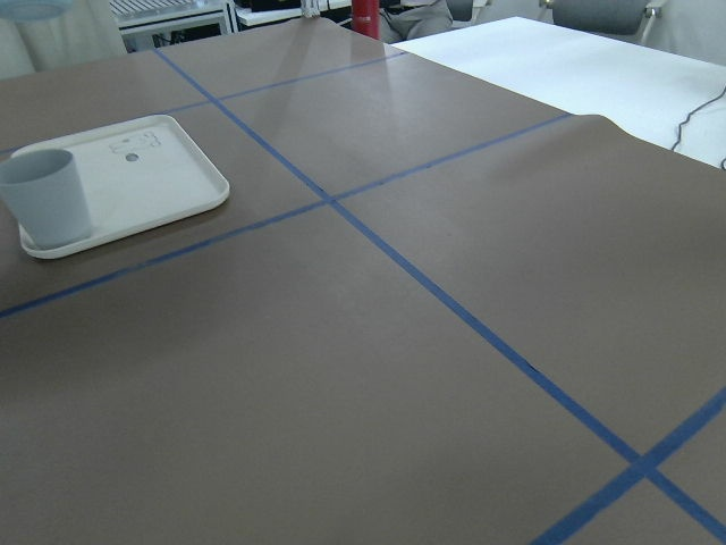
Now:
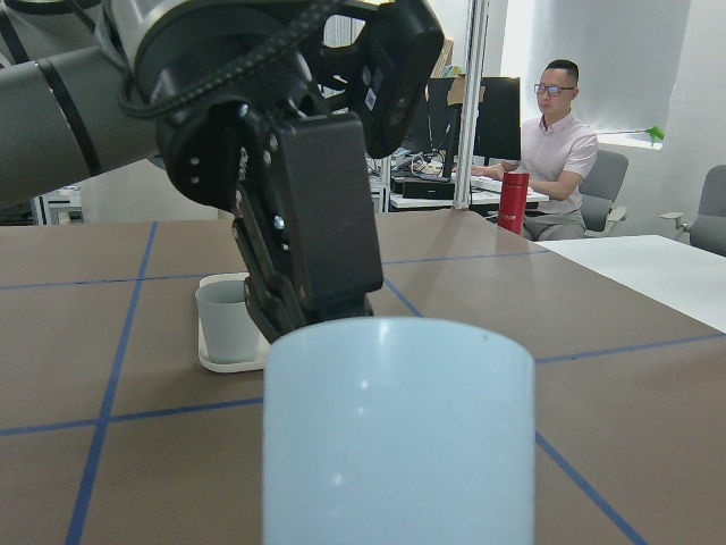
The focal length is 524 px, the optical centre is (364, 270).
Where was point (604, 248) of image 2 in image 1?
[466, 39]
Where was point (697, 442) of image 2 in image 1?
[538, 226]
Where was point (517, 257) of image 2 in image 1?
[373, 64]
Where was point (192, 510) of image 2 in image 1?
[44, 410]
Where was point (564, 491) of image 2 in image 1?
[418, 299]
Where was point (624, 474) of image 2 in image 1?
[473, 271]
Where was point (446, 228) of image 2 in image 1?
[297, 43]
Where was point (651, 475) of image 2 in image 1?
[497, 266]
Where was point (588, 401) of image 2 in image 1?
[441, 207]
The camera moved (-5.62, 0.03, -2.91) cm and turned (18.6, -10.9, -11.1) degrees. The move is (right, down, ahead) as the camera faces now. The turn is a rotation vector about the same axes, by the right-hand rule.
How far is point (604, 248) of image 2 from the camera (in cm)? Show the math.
In image 1: (466, 39)
Lens distortion: small
Without the rotation = (466, 39) rotated by (-18.6, 10.9, 11.1) degrees = (589, 246)
Parallax in x = 589 - 604 = -15 px
Pixels from centre = 589 - 364 = 225 px
Depth = (focal length * move right - pixels from centre * move ahead) / parallax = (524 * (-5.62) - 225 * (-2.91)) / (-15) = (-2944.88 - (-654.75)) / (-15) = -2290.13 / (-15) = 152.7 cm
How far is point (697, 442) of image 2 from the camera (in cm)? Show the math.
In image 1: (538, 226)
Lens distortion: small
Without the rotation = (538, 226) rotated by (-18.6, 10.9, 11.1) degrees = (656, 452)
Parallax in x = 656 - 697 = -41 px
Pixels from centre = 656 - 364 = 292 px
Depth = (focal length * move right - pixels from centre * move ahead) / parallax = (524 * (-5.62) - 292 * (-2.91)) / (-41) = (-2944.88 - (-849.72)) / (-41) = -2095.16 / (-41) = 51.1 cm
